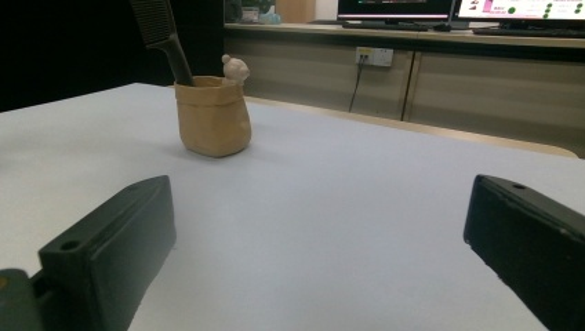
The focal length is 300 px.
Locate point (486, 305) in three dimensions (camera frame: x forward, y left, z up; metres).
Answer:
(0.173, -0.113, -0.082)

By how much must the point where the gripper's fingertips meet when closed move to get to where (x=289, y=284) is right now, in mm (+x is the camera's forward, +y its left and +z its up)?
(73, 11, -67)

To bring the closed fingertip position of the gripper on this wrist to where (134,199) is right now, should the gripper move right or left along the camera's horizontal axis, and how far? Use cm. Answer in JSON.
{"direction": "left", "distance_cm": 4.7}

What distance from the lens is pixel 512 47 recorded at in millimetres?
1179

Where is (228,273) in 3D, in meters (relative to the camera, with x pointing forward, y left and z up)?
(0.193, 0.041, -0.070)

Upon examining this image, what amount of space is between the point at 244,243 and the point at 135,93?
50.7 cm

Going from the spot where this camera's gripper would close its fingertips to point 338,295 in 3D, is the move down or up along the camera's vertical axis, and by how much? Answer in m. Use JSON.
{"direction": "down", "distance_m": 0.072}

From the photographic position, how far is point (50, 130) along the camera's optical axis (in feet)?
1.350

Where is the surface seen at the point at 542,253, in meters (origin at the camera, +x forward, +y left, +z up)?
(0.063, -0.053, -0.019)

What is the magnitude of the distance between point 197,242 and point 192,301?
5.1 cm

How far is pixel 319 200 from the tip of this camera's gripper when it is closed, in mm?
158

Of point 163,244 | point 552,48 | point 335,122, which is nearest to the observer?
point 163,244

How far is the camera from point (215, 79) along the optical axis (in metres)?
0.365

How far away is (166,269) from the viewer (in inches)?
7.64

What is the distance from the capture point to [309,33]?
1.518 meters

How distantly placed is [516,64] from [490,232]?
1.492 m

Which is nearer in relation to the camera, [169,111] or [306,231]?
[306,231]

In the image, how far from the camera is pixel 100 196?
0.879 feet

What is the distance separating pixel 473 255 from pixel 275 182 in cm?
17.4

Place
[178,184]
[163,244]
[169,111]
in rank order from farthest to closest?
[169,111]
[178,184]
[163,244]

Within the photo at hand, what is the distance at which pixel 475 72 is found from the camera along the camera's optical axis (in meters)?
1.295

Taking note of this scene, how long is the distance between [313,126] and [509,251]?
14.83 inches

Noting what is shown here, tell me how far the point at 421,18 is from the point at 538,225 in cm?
186.5

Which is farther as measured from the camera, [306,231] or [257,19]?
[257,19]

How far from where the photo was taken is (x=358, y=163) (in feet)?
1.092

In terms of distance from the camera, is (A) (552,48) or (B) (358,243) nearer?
(B) (358,243)

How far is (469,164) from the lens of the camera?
334mm
